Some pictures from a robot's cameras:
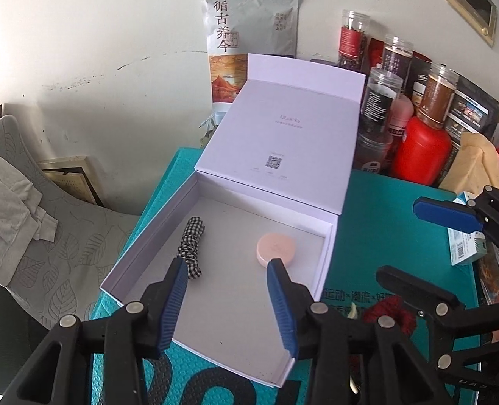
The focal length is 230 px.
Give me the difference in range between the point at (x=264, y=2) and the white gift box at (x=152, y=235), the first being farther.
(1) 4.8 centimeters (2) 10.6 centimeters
(1) 4.8 centimeters

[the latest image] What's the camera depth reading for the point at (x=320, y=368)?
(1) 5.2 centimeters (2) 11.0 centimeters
(1) 5.2 centimeters

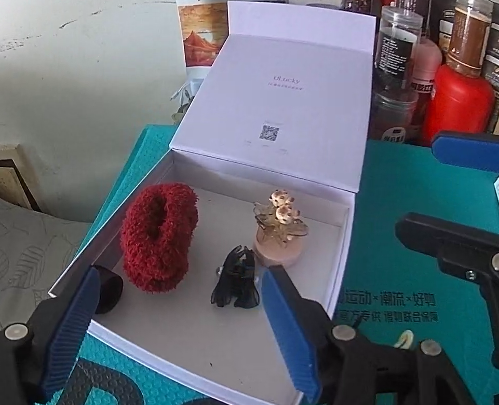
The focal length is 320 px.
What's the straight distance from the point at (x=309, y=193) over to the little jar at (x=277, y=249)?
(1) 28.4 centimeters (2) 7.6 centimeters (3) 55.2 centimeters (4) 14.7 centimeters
(2) 7.6 centimeters

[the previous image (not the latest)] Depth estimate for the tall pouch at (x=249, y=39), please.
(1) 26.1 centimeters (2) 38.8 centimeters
(2) 38.8 centimeters

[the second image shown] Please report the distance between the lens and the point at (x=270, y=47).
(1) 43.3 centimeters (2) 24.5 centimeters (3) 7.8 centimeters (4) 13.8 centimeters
(1) 43.3 centimeters

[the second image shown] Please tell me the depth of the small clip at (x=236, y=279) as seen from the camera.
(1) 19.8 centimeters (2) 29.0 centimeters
(2) 29.0 centimeters

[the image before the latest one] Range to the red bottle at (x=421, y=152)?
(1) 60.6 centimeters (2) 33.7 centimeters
(2) 33.7 centimeters

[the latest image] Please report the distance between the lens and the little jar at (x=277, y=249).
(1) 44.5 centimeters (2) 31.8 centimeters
(2) 31.8 centimeters

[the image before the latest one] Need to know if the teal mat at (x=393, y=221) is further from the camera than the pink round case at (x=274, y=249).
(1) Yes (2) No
(1) Yes

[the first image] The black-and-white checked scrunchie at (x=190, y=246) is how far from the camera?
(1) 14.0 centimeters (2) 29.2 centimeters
(2) 29.2 centimeters

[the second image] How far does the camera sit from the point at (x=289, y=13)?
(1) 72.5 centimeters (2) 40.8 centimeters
(2) 40.8 centimeters

